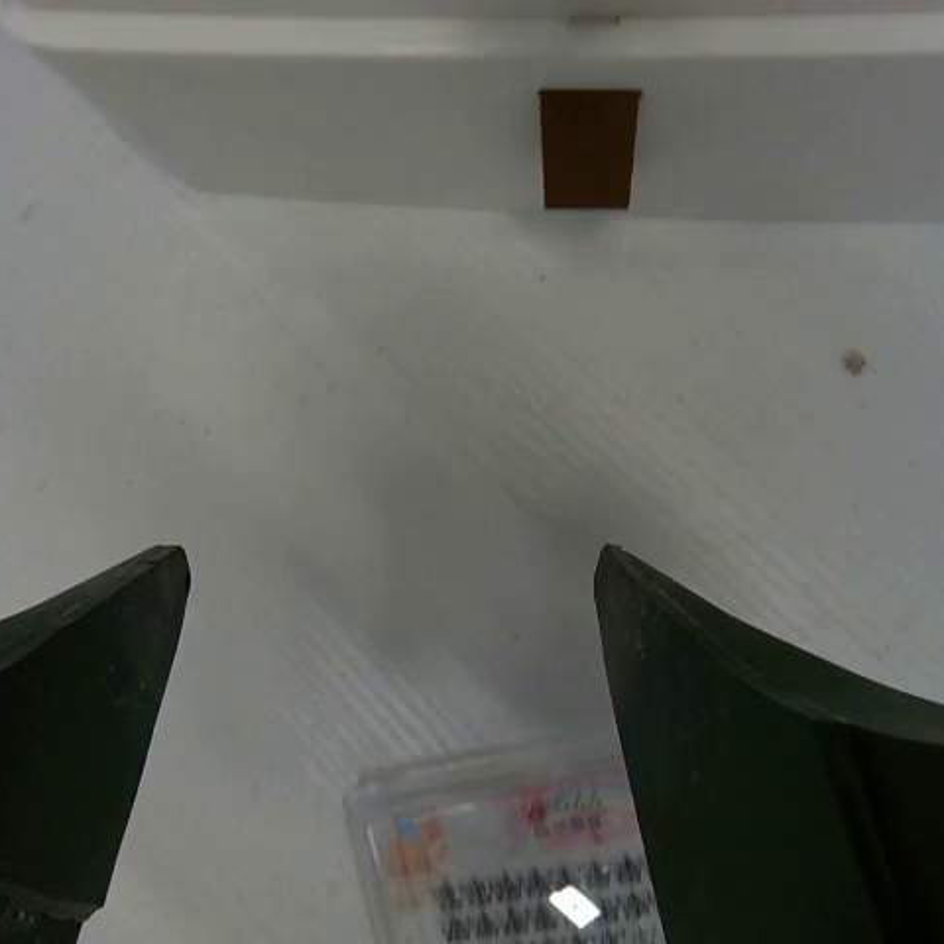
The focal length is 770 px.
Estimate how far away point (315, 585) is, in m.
0.223
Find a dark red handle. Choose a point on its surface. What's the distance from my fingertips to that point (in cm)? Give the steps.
Where the fingertips would meet: pixel (388, 569), depth ≈ 14.9 cm
Dark red handle: pixel (589, 148), depth ≈ 16.4 cm
Ahead = object depth - fingertip depth = 16.4 - 14.9 = 1.5 cm
Right of the fingertips ≈ 4.2 cm
Down from the fingertips ≈ -8.8 cm
Distance = √(ahead² + right² + down²) = √(1.5² + 4.2² + (-8.8)²) = 9.9 cm
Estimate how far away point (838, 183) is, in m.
0.180
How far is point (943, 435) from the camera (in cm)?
19.1
